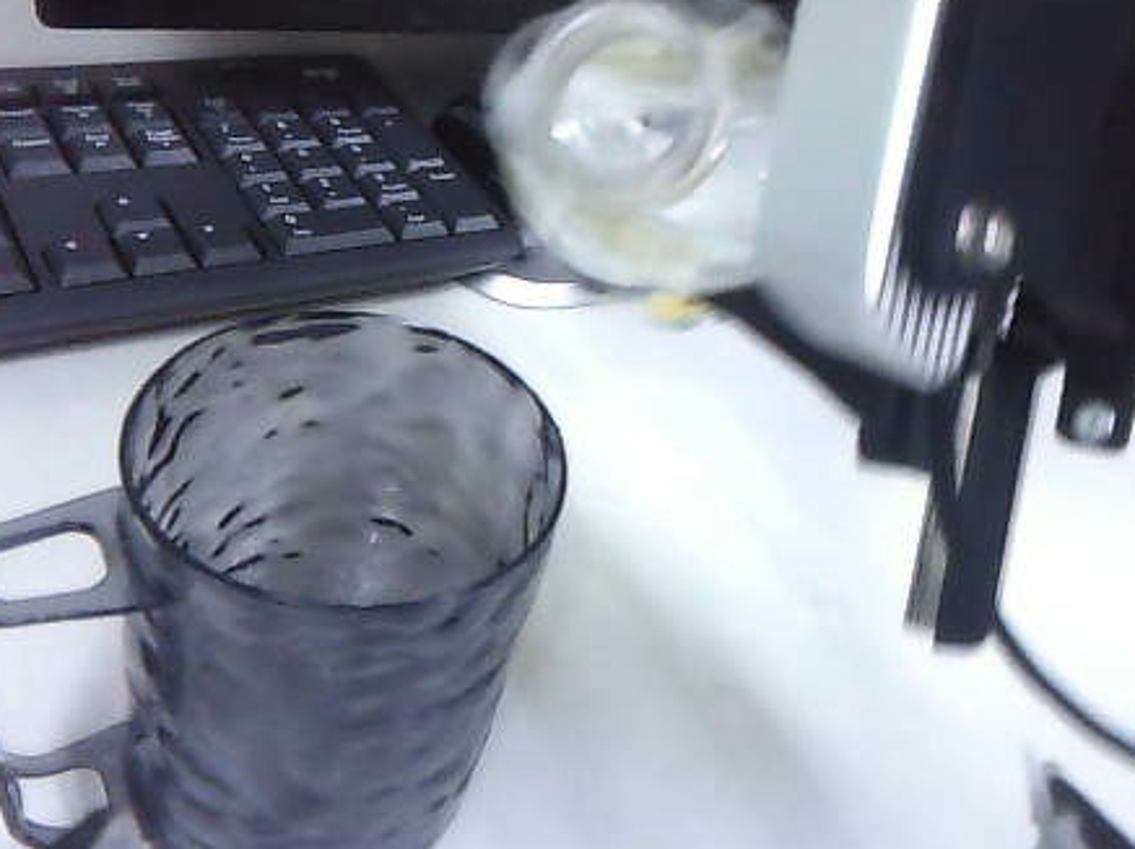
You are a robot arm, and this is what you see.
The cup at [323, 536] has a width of 7.7 centimetres.
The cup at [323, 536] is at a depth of 21.9 centimetres.
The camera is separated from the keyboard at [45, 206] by 34.7 centimetres.
